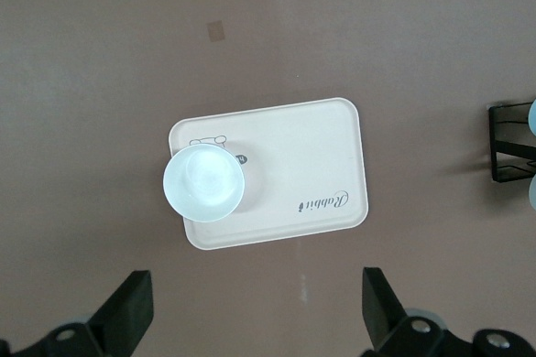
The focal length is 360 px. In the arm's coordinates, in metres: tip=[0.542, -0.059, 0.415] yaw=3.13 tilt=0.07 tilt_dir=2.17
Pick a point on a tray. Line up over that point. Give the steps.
Tray: pixel (297, 155)
Where the gripper would land: (264, 142)
Gap right in the picture: about 0.053 m
Gap up in the picture: about -0.023 m
Picture right, in the arm's axes = (cos(yaw), sin(yaw)) = (cos(3.13), sin(3.13)) = (-1.000, 0.012)
Picture up, in the arm's axes = (-sin(yaw), cos(yaw)) = (-0.012, -1.000)
Move = gap right * picture right + gap up * picture up = 0.053 * (-1.000, 0.012) + (-0.023) * (-0.012, -1.000) = (-0.053, 0.024) m
Target = tip + move = (0.542, -0.059) + (-0.053, 0.024) = (0.489, -0.035) m
Length of the move = sqrt((-0.053)^2 + 0.024^2) = 0.058 m
Lined up before moving (within 0.02 m)? 0.058 >= 0.02, so no
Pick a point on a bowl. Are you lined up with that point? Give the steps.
Bowl: pixel (202, 183)
Where the gripper would land: (264, 142)
Gap right in the picture: about -0.099 m
Gap up in the picture: about -0.062 m
Picture right, in the arm's axes = (cos(yaw), sin(yaw)) = (cos(3.13), sin(3.13)) = (-1.000, 0.012)
Picture up, in the arm's axes = (-sin(yaw), cos(yaw)) = (-0.012, -1.000)
Move = gap right * picture right + gap up * picture up = -0.099 * (-1.000, 0.012) + (-0.062) * (-0.012, -1.000) = (0.100, 0.061) m
Target = tip + move = (0.542, -0.059) + (0.100, 0.061) = (0.642, 0.002) m
Length of the move = sqrt(0.100^2 + 0.061^2) = 0.117 m
Lined up (within 0.02 m)? 0.117 >= 0.02, so no
